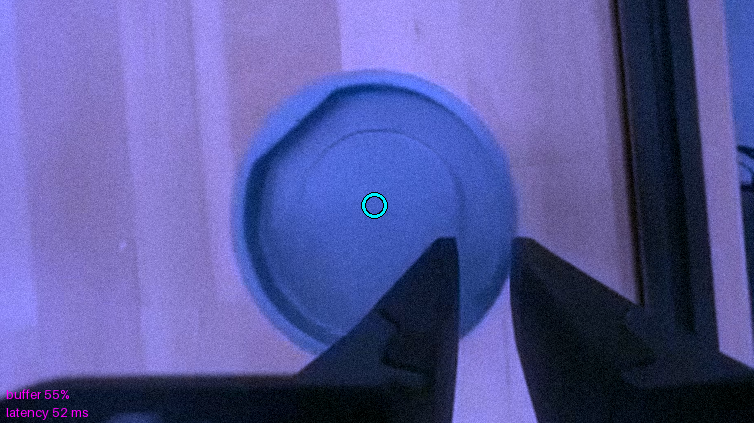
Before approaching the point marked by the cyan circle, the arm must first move 2.4 cm to the left and 0.5 cm up.
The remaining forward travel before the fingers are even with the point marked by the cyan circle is 1.8 cm.
